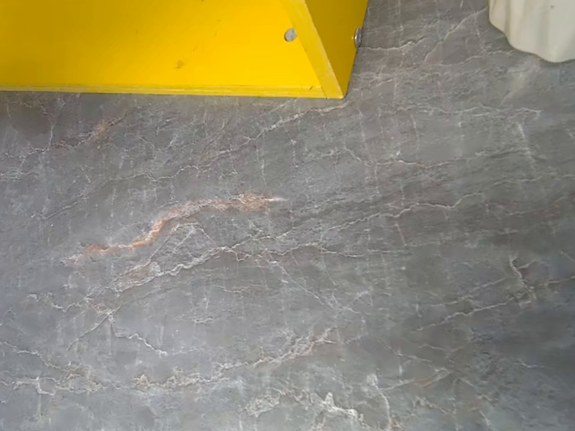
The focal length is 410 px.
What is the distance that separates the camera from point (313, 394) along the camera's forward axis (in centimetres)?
21.8

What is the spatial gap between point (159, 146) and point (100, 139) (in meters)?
0.063

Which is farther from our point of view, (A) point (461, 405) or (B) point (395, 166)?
(B) point (395, 166)

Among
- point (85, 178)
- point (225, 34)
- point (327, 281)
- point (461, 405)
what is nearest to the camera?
point (461, 405)

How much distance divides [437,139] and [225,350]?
166 mm

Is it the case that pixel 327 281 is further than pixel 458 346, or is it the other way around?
pixel 327 281

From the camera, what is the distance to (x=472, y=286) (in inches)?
8.23

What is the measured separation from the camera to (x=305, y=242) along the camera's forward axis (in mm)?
245

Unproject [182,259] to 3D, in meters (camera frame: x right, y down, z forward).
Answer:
(-0.073, 0.028, 0.272)

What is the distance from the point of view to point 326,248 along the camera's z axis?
0.786 ft

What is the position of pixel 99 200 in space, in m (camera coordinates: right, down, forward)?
(-0.150, -0.011, 0.313)

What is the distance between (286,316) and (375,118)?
121 mm

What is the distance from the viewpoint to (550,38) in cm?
21.4

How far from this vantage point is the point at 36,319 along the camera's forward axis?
0.302 m

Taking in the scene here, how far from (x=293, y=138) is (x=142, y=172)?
0.121 m

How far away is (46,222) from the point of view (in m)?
0.328

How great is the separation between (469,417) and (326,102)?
0.182 metres

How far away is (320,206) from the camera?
9.77 inches

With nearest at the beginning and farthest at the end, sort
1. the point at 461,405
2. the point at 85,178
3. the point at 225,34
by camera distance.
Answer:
the point at 461,405
the point at 225,34
the point at 85,178

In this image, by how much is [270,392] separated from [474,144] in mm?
167

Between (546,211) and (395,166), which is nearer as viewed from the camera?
(546,211)

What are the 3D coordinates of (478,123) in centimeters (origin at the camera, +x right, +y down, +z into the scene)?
(10.0, -4.5, 23.1)

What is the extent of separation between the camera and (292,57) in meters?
0.272
